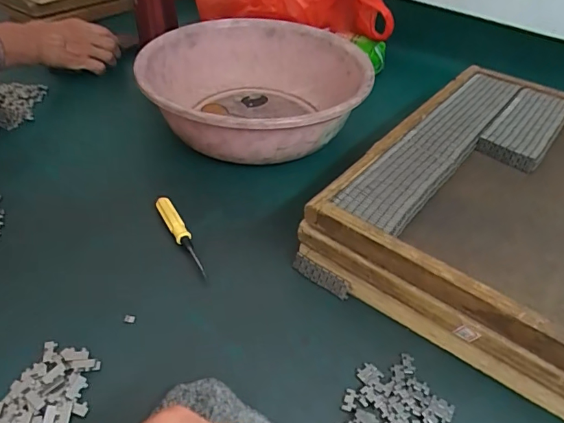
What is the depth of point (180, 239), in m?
0.45
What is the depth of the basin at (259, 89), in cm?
61.0
